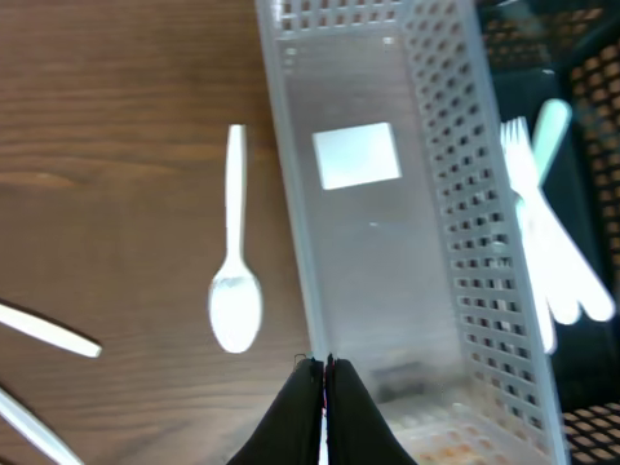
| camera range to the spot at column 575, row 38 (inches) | 11.8 |
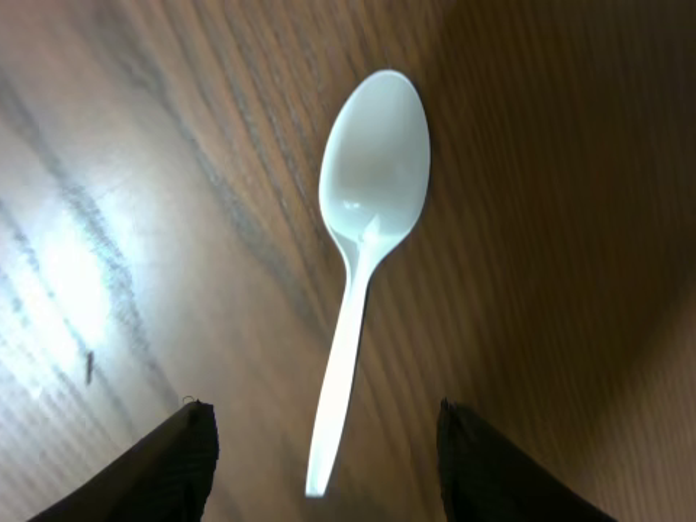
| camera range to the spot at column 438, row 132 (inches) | 6.4 |
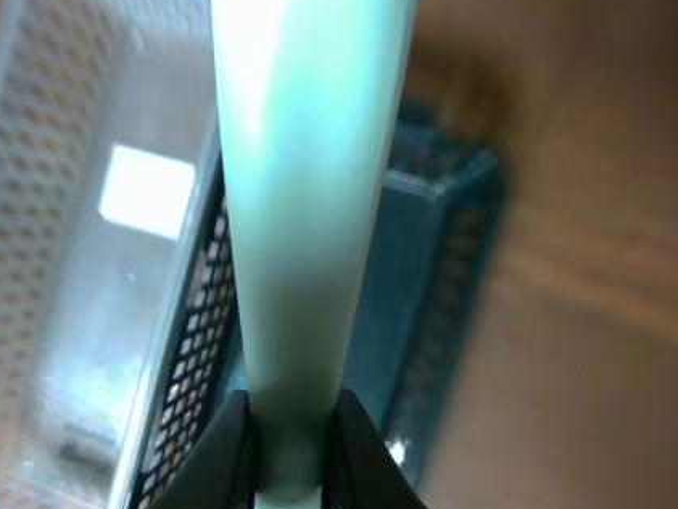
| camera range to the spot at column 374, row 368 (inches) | 12.1 |
